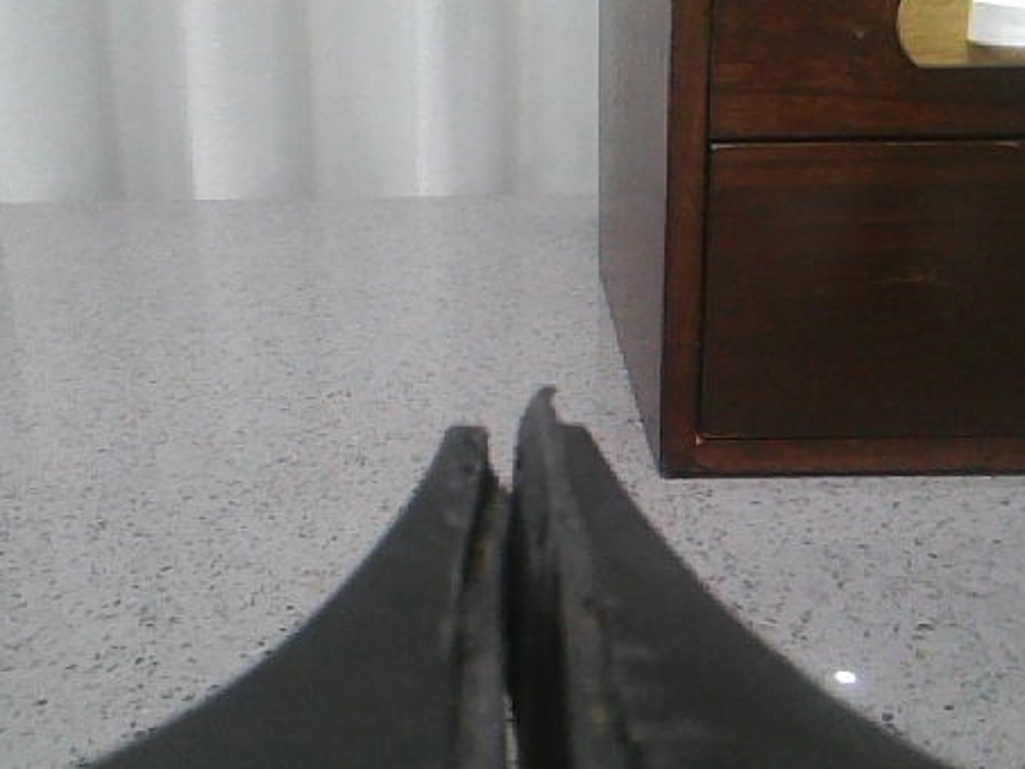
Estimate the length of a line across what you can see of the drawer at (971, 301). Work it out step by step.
Actual span ≈ 9.9 cm
Edges: (971, 141), (971, 436)
Apparent span = 436 - 141 = 295 px
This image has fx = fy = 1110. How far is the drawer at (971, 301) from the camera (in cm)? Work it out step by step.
Distance = focal length · actual span / apparent span = 1110 · 9.9 / 295 = 37.3 cm
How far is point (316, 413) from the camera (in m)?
0.432
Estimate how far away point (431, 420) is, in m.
0.425
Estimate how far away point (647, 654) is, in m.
0.073
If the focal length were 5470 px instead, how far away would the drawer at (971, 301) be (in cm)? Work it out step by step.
Distance = focal length · actual span / apparent span = 5470 · 9.9 / 295 = 183.6 cm
